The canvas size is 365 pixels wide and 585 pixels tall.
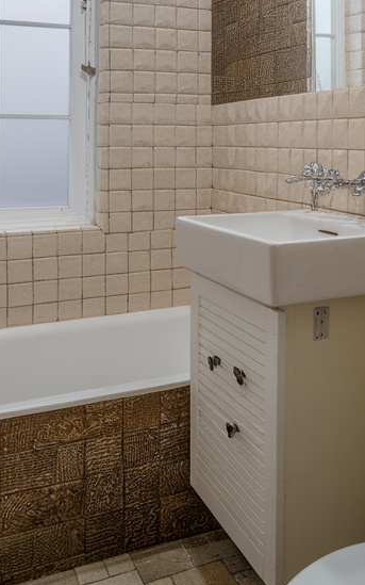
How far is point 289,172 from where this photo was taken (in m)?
1.94

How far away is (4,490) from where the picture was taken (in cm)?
167

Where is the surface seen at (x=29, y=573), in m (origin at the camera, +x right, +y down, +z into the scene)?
(-0.39, 0.69, 1.75)

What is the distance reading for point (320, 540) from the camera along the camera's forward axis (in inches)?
58.1

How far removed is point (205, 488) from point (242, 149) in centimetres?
116

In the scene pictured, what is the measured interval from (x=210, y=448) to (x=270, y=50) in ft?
4.19

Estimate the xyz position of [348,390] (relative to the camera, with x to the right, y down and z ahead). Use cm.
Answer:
(37, 20, 143)

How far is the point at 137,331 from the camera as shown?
2.40m

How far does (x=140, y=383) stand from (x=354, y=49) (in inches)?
43.1

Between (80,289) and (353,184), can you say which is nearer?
(353,184)

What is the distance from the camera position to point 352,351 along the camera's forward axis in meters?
1.42

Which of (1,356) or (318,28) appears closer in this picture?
(318,28)

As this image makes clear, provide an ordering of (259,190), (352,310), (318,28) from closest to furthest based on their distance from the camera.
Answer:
(352,310)
(318,28)
(259,190)

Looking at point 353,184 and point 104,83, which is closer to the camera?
point 353,184

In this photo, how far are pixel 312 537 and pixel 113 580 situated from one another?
573mm

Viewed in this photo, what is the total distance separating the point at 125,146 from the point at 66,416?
1.09m

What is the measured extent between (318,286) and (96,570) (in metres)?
1.01

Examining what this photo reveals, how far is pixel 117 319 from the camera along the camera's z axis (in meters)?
2.39

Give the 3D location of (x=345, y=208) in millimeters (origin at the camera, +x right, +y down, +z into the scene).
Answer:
(452, -238, 1685)

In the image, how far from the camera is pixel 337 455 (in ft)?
4.76

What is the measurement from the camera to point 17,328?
226 cm

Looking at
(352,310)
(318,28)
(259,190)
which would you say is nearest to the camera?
(352,310)

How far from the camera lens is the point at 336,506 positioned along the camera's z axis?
148 cm
